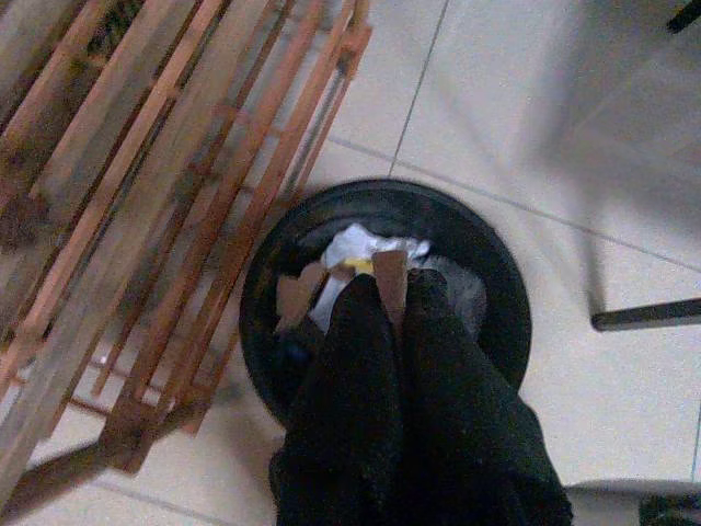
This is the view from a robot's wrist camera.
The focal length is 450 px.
(1) distance camera the small brown scrap at pixel x=389, y=275
Give it in m.
Solution: 0.083 m.
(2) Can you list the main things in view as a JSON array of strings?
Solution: ["black bin", "crumpled white material", "brown pieces", "slatted wooden rack", "tiled floor", "dark gripper fingers", "dark leg-like bar"]
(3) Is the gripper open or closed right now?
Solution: Mostly closed, around a brown piece
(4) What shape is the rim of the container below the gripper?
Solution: The rim is round.
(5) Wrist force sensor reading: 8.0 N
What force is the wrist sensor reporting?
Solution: 8.0 N
